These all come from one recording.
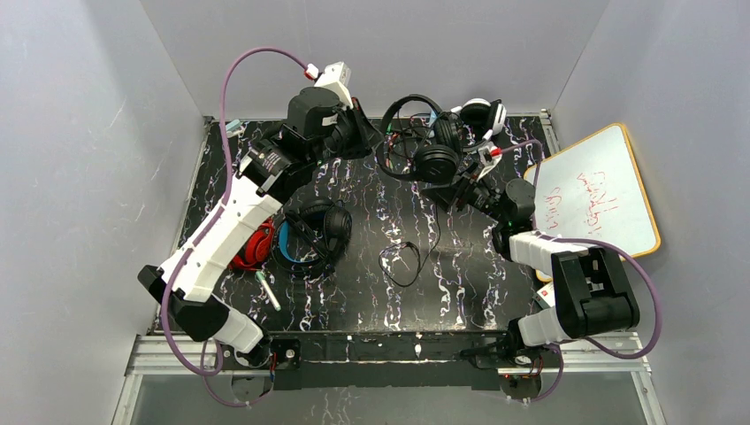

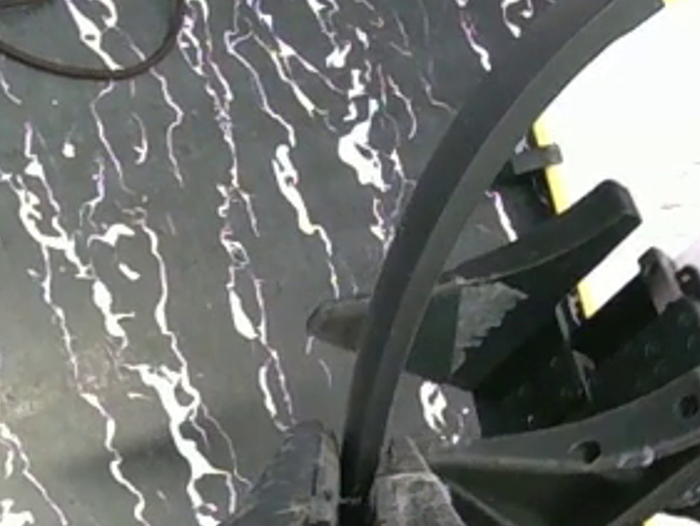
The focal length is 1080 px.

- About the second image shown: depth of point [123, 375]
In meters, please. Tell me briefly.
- Looks like 0.532 m.
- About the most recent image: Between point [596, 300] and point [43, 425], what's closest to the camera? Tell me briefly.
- point [43, 425]
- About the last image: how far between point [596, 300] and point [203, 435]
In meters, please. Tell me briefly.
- Estimated: 0.261 m.
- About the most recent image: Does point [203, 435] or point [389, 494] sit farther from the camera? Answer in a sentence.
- Point [203, 435] is the farther one.
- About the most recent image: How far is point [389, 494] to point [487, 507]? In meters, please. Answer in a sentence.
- It's about 0.232 m.
